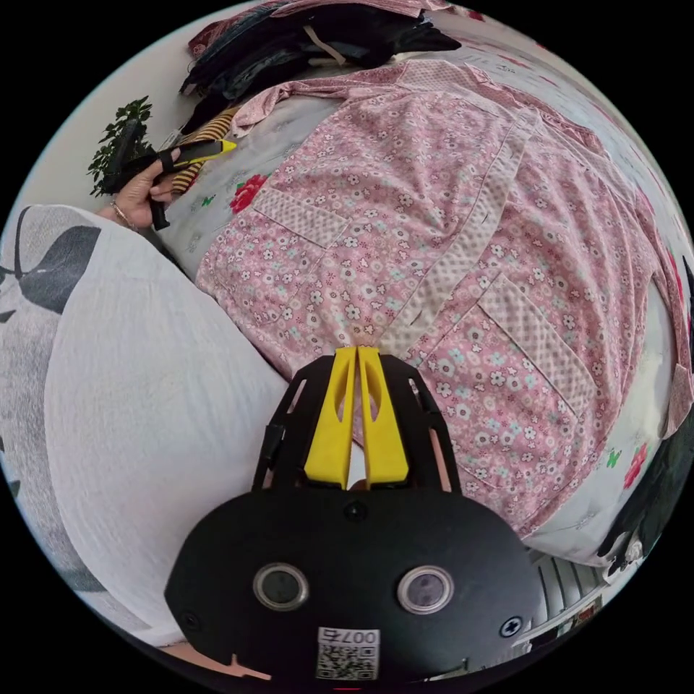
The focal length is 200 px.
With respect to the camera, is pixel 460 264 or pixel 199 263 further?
pixel 199 263

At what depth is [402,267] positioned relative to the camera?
160 millimetres

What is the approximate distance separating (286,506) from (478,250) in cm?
20.6

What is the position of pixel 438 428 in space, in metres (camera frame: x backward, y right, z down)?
(-0.070, 0.035, 0.028)

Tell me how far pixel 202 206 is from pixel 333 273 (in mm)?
363

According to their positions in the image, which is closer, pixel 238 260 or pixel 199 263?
pixel 238 260

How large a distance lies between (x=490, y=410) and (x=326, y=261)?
19.7 cm

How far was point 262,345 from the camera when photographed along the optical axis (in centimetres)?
20.3

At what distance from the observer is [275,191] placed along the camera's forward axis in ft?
0.666

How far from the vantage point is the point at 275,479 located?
0.057 m

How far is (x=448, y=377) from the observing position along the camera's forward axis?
5.88 inches

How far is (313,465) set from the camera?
0.061 metres

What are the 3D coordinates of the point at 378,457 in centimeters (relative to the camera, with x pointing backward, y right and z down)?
(-6.3, 1.1, 3.5)

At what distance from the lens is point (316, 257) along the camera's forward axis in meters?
0.183

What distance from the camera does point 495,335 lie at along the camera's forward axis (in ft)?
0.456

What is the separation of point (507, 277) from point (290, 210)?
23.6 cm

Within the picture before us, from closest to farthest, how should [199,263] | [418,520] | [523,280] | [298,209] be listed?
[418,520] < [523,280] < [298,209] < [199,263]

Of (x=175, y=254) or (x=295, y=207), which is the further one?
(x=175, y=254)

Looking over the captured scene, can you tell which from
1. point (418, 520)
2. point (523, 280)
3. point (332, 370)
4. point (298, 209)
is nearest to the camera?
point (418, 520)

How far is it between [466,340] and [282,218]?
23.3 cm

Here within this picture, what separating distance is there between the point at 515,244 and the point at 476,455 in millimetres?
189

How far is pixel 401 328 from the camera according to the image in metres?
0.159

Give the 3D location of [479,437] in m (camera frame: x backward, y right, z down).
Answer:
(-0.141, 0.112, 0.070)
